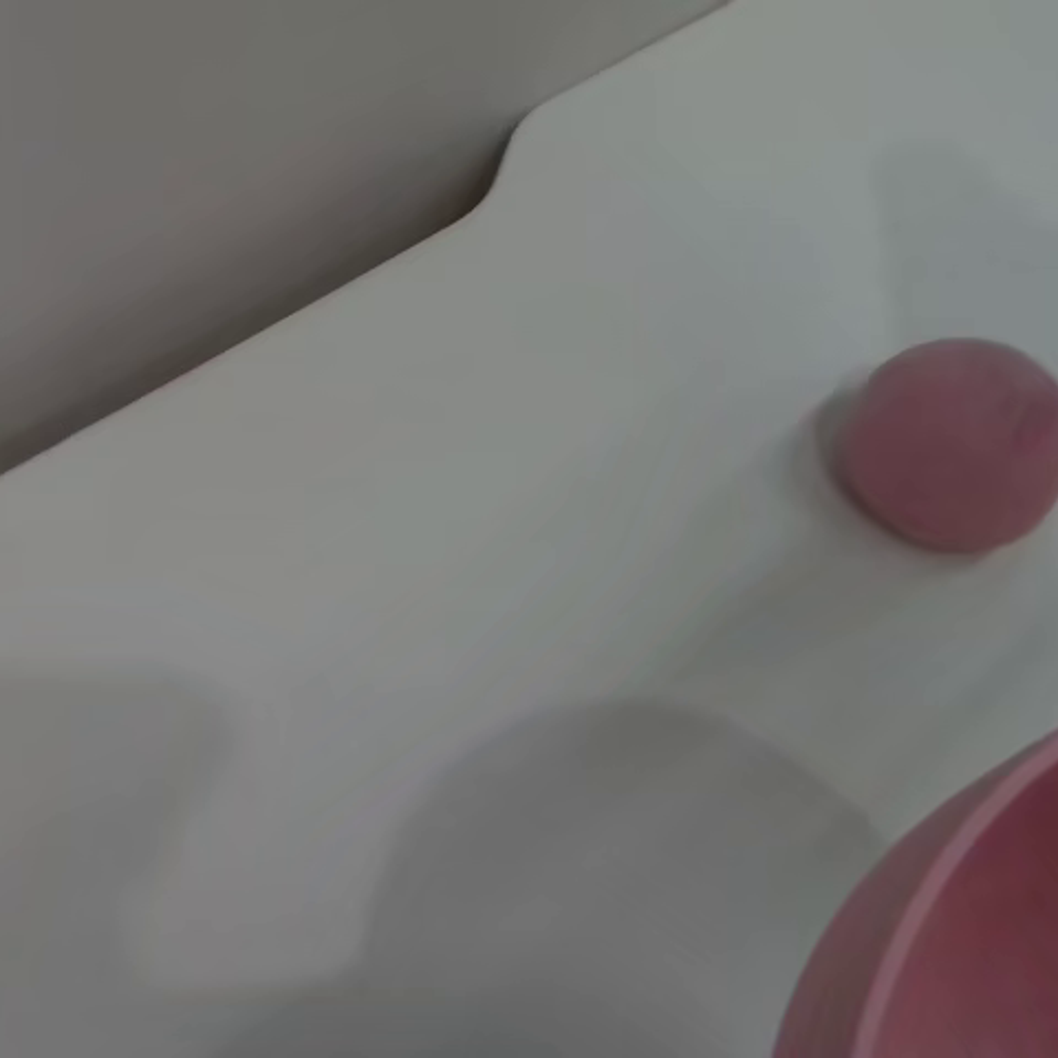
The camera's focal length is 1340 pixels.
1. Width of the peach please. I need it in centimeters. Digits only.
6.6
